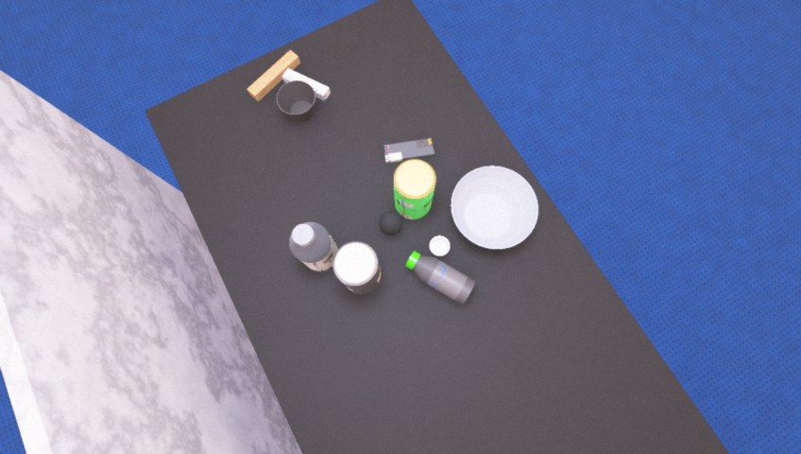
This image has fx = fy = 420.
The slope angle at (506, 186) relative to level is 59 degrees.
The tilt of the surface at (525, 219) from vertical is 28 degrees.
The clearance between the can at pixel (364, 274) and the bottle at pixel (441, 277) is 4.3 centimetres.
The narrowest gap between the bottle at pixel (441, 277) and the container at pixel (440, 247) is 0.8 centimetres.
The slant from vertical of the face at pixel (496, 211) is 90 degrees.
